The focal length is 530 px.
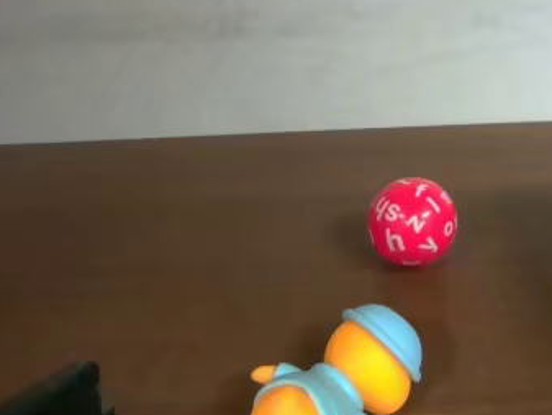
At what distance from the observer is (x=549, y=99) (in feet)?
1.886

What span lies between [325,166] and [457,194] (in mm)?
147

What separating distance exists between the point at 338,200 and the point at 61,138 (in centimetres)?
39.6

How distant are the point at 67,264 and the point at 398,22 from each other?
403mm

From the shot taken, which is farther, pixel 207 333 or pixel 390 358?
pixel 207 333

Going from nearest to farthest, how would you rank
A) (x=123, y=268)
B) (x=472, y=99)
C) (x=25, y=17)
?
(x=123, y=268) → (x=472, y=99) → (x=25, y=17)

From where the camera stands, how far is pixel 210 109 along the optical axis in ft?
2.155

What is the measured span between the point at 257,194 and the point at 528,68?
335 mm

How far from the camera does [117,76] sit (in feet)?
2.151

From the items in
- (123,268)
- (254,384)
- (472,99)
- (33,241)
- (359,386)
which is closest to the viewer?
(359,386)

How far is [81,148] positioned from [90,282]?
293mm

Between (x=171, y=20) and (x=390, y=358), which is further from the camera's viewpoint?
(x=171, y=20)

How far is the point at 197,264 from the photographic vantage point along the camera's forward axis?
0.439m

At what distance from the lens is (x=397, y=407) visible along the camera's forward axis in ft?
0.900

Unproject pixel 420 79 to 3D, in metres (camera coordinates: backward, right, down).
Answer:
(-0.592, 0.166, -0.147)

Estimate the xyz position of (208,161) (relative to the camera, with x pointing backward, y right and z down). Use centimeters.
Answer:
(-60.9, -7.1, -5.1)

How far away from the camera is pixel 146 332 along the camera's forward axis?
15.00 inches

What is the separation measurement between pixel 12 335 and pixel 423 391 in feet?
0.933

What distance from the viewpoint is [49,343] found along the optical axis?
387 millimetres

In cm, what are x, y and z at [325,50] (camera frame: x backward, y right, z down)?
(-59.6, 5.6, -17.7)

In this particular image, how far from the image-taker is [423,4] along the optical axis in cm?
55.0

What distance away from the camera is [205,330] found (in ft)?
1.222
